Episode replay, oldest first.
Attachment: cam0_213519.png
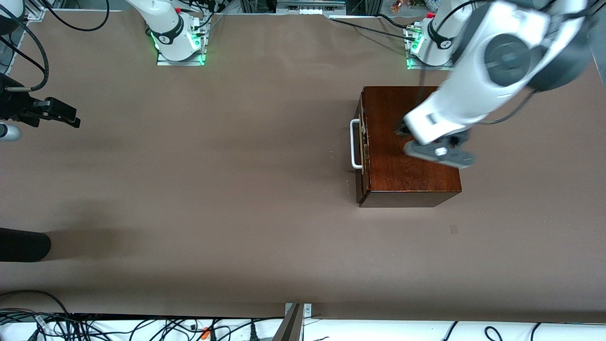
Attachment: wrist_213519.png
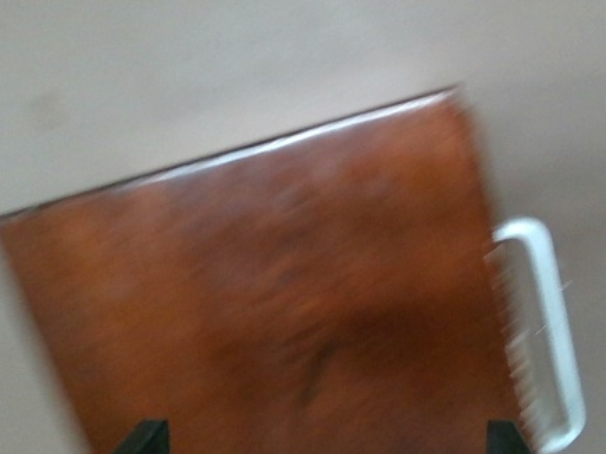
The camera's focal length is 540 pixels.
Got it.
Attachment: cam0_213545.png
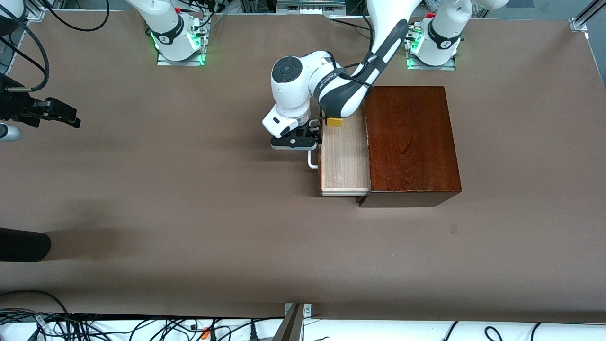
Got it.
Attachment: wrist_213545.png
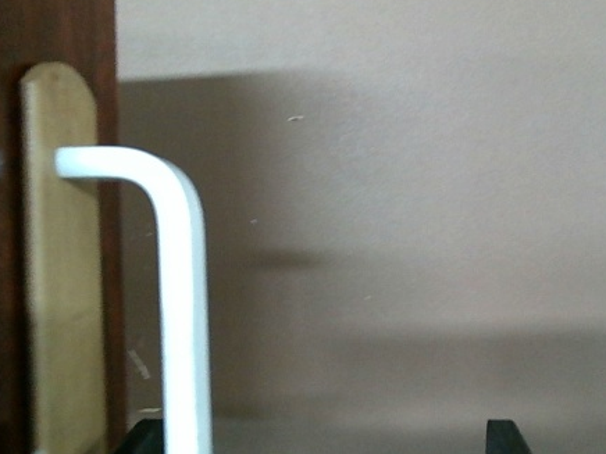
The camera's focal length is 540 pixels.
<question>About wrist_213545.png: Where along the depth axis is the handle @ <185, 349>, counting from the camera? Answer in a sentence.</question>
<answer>Along the camera's viewing axis, the handle @ <185, 349> is 0.132 m out.</answer>
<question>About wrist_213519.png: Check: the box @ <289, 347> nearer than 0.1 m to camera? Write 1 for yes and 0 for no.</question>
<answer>0</answer>
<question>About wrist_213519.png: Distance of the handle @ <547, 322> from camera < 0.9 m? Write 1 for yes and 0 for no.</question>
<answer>1</answer>
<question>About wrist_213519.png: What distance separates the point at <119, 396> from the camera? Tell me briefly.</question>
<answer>The scene depth at the point at <119, 396> is 0.312 m.</answer>
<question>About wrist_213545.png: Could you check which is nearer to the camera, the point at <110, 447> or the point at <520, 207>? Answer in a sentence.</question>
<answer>The point at <110, 447> and the point at <520, 207> differ in depth, and the closer of them is the point at <110, 447>.</answer>
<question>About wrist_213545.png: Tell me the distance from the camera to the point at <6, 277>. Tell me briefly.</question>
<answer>The depth of the point at <6, 277> is 0.133 m.</answer>
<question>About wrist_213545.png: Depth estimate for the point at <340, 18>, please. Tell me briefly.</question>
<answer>The point at <340, 18> is at a depth of 0.266 m.</answer>
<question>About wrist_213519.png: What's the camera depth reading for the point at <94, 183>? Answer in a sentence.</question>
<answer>The point at <94, 183> lies at roughly 0.508 m from the camera.</answer>
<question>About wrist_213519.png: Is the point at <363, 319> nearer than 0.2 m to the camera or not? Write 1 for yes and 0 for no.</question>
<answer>0</answer>
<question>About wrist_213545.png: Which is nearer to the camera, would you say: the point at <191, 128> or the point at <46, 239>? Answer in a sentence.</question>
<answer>Between the point at <191, 128> and the point at <46, 239>, the one closer to the camera is the point at <46, 239>.</answer>
